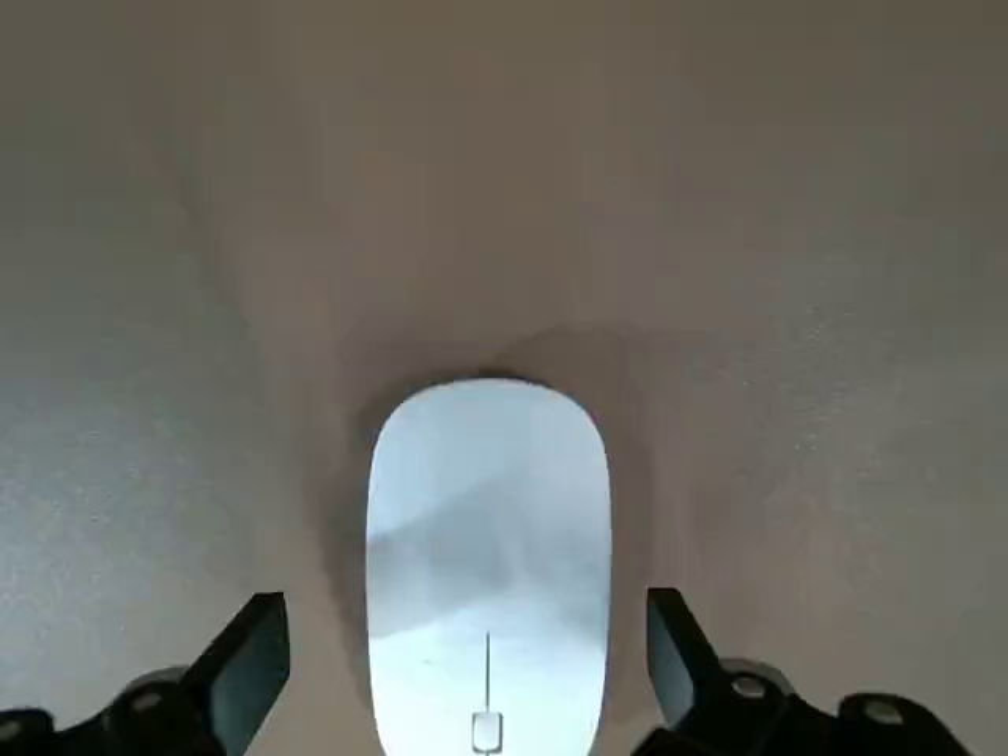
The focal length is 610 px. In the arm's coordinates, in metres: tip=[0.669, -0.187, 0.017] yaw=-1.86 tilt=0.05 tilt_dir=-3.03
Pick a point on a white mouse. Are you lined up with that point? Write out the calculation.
White mouse: at (490, 553)
Spot straight below the gripper: (472, 594)
Offset right in the image ≈ 0.004 m
Offset up in the image ≈ 0.017 m
Image right, in the arm's axes = (cos(yaw), sin(yaw)) = (cos(-1.86), sin(-1.86)) = (-0.285, -0.958)
Image up, in the arm's axes = (-sin(yaw), cos(yaw)) = (0.958, -0.285)
Move = offset right × image right + offset up × image up = 0.004 × (-0.285, -0.958) + 0.017 × (0.958, -0.285) = (0.015, -0.009) m
Target = tip + move = (0.669, -0.187) + (0.015, -0.009) = (0.684, -0.196) m
Length of the move = √(0.015² + (-0.009)²) = 0.017 m
Lined up (within 0.02 m)? 0.017 < 0.02, so yes
